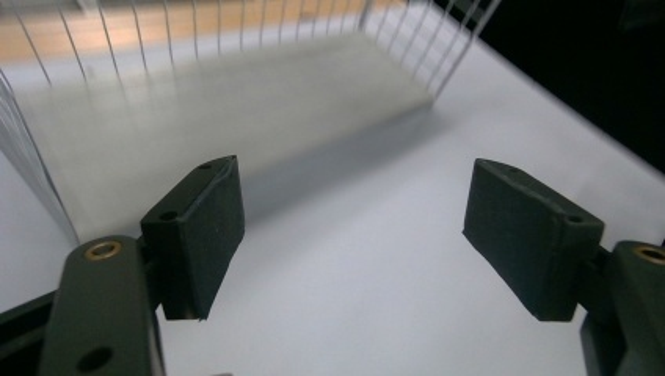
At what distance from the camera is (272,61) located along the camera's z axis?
0.376 meters

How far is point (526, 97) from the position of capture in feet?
1.707

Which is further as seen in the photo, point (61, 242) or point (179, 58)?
point (179, 58)

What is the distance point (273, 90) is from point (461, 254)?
24.4cm

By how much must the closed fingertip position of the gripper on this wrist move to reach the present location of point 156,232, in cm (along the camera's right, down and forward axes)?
(-4.7, 0.7, -4.1)

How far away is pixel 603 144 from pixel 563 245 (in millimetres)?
556

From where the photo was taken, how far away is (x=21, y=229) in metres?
0.221

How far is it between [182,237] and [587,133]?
60.9cm

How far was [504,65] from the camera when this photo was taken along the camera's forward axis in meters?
0.570

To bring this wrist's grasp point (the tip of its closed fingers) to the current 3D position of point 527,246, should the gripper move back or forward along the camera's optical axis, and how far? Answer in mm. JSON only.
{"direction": "back", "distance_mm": 29}

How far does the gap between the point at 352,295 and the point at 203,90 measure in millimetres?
231

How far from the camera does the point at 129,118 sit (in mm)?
280

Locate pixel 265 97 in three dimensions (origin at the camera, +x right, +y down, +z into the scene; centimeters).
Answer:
(-6.6, -9.0, 33.8)

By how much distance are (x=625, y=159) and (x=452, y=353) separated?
0.446 m

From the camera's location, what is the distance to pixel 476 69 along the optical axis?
0.530 metres

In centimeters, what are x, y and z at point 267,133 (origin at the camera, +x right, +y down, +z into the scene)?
(-5.9, -5.0, 31.1)

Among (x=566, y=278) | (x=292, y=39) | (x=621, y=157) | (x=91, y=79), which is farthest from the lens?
(x=621, y=157)

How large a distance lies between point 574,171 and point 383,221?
304 millimetres

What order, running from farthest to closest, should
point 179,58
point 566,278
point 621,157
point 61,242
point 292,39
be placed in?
point 621,157
point 292,39
point 179,58
point 61,242
point 566,278

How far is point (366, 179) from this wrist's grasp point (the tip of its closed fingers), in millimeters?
222

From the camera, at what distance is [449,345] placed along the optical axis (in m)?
0.256

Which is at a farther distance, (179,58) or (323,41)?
(323,41)

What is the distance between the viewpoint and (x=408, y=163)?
14.19 inches

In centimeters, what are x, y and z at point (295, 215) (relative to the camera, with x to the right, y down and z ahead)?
(-3.1, 2.3, 28.6)

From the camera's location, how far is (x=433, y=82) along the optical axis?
18.53 inches

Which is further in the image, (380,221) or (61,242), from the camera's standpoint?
(380,221)

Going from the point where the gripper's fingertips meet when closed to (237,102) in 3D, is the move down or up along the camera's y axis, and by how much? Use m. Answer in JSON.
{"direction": "up", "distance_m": 0.084}
